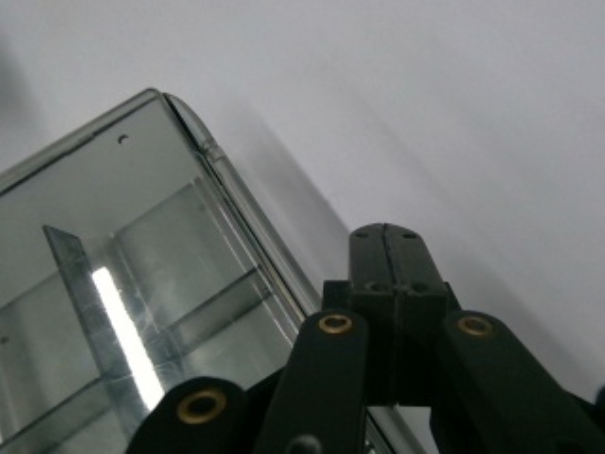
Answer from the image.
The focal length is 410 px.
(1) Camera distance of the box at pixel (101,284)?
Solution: roughly 174 mm
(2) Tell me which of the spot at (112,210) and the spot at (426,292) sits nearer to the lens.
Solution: the spot at (426,292)
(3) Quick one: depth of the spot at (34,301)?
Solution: roughly 178 mm
